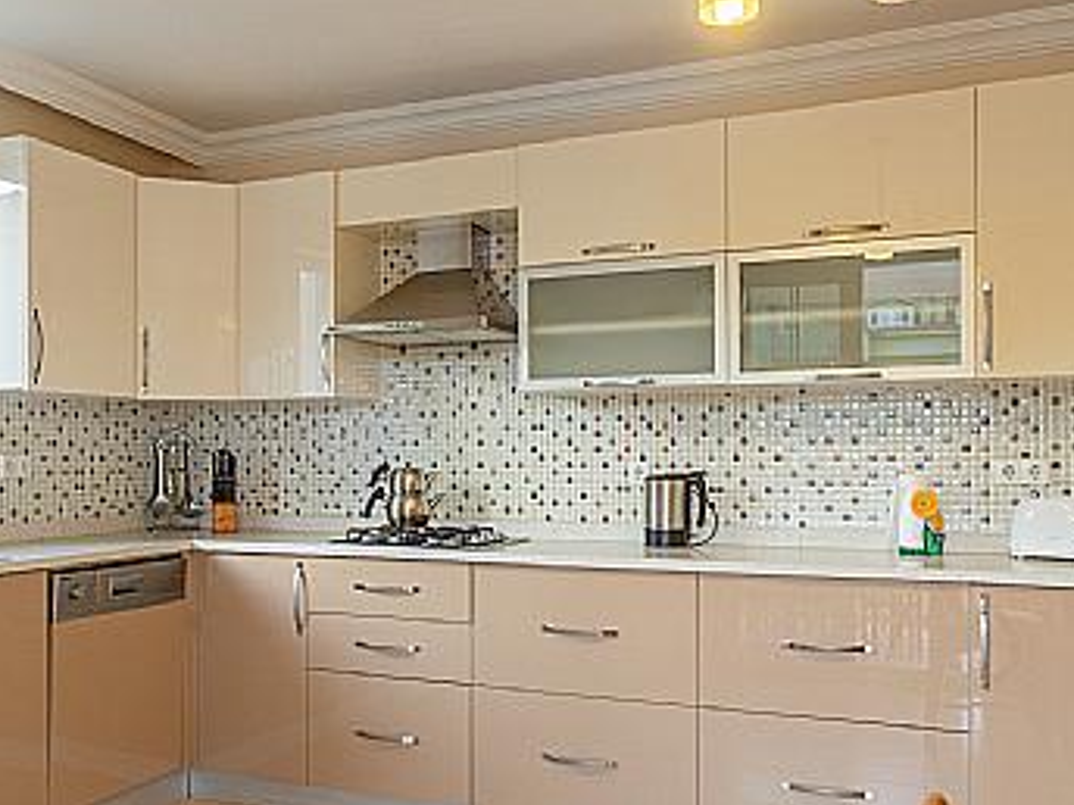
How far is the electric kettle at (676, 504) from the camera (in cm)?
372.9
